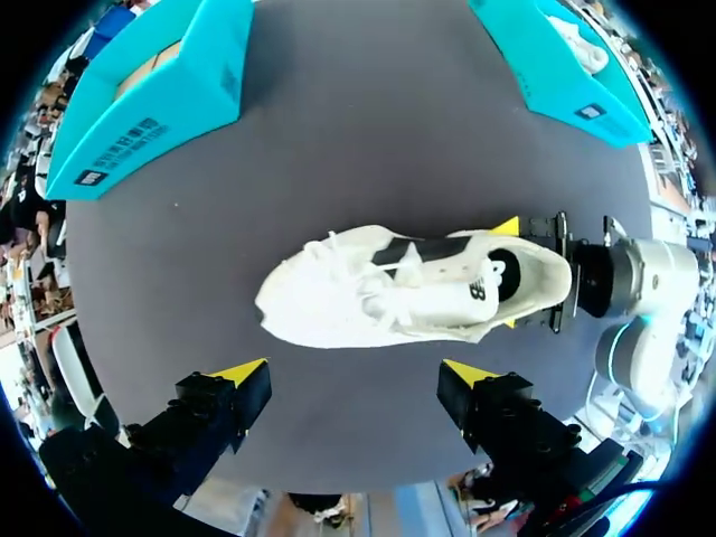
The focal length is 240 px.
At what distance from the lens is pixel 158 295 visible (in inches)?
9.92

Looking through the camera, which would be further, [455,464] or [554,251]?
[455,464]

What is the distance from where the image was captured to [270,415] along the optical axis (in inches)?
11.06

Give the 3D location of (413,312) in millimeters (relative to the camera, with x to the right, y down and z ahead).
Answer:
(43, 29, 173)

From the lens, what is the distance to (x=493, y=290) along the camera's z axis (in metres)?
0.158

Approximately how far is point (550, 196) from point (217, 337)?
0.502 meters

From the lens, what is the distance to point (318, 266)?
0.600 ft

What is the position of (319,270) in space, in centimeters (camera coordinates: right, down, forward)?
(-2.8, -0.3, 18.3)

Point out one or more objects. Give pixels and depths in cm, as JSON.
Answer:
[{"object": "sneaker", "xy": [403, 285], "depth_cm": 17.3}]

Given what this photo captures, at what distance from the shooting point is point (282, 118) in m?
0.224

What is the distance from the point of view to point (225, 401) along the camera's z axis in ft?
0.215

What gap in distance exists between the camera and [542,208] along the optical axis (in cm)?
24.5

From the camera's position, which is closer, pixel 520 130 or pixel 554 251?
pixel 554 251

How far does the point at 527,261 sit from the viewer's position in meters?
0.194

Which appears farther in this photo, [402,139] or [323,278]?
[402,139]

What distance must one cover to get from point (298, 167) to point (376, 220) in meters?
0.105

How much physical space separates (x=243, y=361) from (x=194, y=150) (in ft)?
0.938

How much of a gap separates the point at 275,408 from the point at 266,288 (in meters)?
0.194
